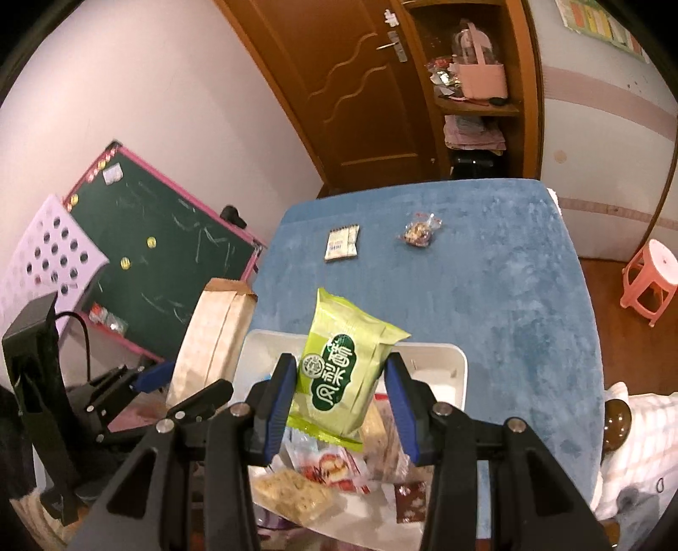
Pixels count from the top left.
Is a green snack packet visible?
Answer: yes
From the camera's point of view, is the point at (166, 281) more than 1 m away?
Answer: no
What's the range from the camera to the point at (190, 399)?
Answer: Maybe 0.136 m.
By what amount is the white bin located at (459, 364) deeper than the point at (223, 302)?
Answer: Roughly 0.071 m.
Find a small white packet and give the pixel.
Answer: (343, 242)
